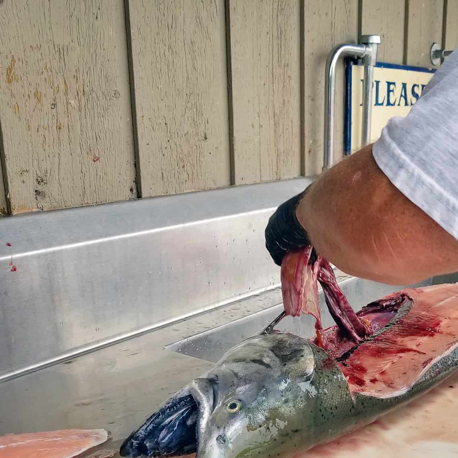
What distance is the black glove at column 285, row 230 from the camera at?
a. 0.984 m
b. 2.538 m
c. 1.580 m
c
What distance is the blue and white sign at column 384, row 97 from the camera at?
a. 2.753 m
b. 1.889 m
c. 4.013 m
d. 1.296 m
a
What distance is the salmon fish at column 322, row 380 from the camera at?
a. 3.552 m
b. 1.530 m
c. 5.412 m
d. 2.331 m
b
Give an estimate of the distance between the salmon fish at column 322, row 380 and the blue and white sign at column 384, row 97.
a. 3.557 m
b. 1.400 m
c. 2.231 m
b
